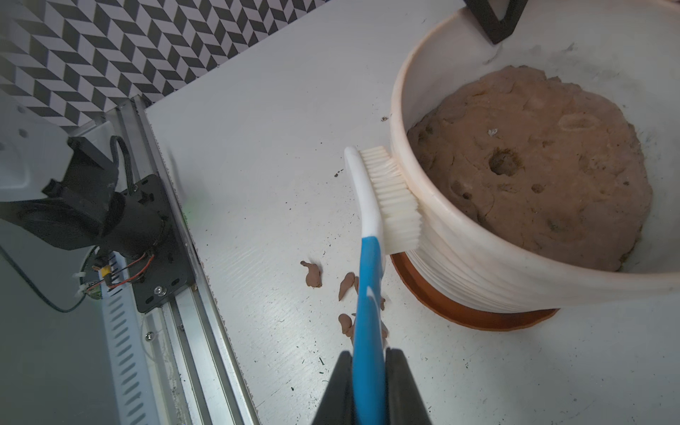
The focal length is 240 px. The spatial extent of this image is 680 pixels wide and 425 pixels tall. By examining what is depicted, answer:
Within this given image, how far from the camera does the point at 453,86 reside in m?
0.202

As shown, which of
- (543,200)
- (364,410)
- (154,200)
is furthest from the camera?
(154,200)

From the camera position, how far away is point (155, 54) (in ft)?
1.398

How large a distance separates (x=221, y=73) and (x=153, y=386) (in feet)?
1.522

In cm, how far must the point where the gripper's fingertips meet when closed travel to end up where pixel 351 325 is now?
17.5

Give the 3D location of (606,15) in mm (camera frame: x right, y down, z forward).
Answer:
(181, -135, 168)

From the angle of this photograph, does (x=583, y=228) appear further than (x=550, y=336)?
No

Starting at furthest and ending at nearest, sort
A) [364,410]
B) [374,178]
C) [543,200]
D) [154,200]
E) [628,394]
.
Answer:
[154,200]
[628,394]
[543,200]
[374,178]
[364,410]

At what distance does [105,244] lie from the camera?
0.880 ft

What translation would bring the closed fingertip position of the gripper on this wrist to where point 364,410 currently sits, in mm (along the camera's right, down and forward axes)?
(-1, -5, -33)

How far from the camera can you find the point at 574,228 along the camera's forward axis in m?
0.150

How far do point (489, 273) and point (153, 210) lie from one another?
388 mm

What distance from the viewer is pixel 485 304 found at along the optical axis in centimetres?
16.5

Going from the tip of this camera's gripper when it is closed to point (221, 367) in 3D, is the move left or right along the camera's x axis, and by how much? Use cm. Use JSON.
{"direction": "left", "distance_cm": 14.5}

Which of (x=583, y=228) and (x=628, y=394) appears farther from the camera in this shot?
(x=628, y=394)

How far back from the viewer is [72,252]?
0.335m

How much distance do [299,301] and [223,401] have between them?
119 mm

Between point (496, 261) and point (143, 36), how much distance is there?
596mm

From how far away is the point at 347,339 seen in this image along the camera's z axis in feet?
0.835

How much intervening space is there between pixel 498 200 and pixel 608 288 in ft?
0.253

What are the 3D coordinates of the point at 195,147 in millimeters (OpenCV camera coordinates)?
(-249, -107, 384)

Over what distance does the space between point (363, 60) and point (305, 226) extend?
293mm

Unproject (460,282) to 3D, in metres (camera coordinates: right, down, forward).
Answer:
(0.068, 0.036, 0.145)

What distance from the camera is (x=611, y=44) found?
0.173 meters

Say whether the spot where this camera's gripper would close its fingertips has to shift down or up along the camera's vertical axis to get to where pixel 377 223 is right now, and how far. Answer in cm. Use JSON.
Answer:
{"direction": "up", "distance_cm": 4.9}

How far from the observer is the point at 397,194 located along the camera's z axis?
0.130 m

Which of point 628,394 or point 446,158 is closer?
point 446,158
